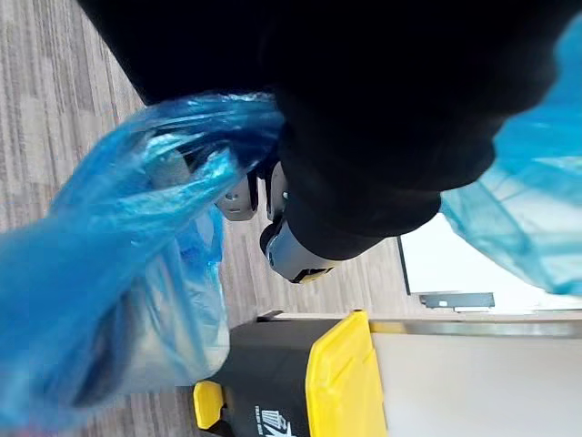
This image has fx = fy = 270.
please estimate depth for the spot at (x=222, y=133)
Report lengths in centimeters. about 8.4 cm
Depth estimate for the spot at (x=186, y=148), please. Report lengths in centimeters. about 8.4 cm
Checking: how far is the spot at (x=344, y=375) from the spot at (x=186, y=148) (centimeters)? about 54.7 cm
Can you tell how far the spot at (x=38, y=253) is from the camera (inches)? about 3.1 in
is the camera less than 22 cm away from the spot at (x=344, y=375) no
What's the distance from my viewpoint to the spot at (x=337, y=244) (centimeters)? about 8.4 cm
